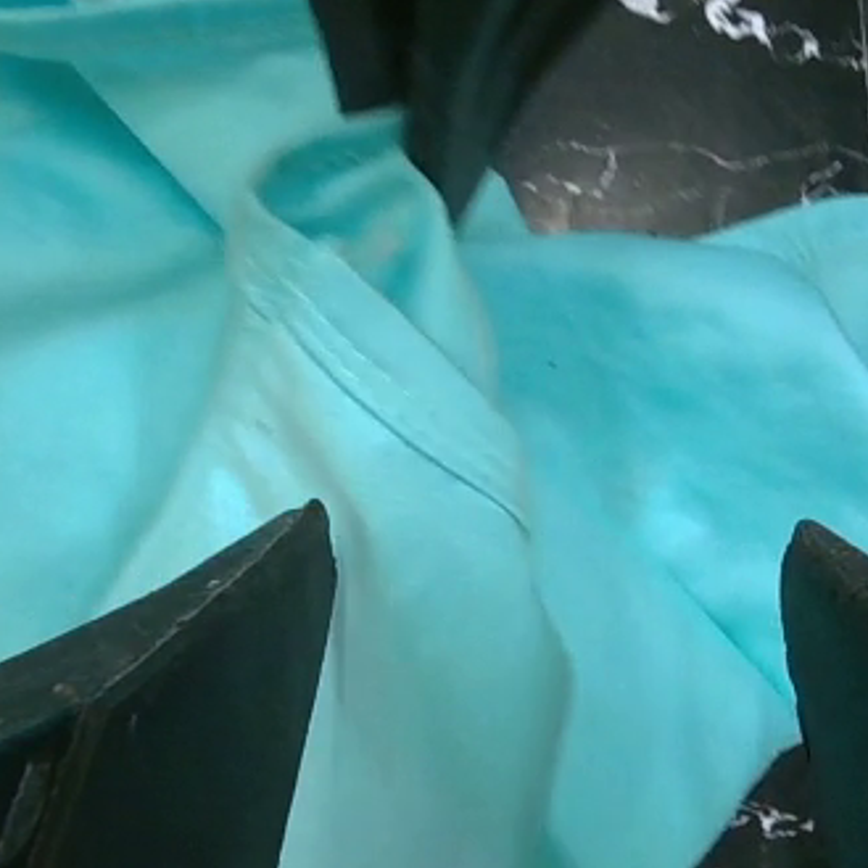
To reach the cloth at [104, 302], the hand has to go left.
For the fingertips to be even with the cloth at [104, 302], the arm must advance 87 mm.
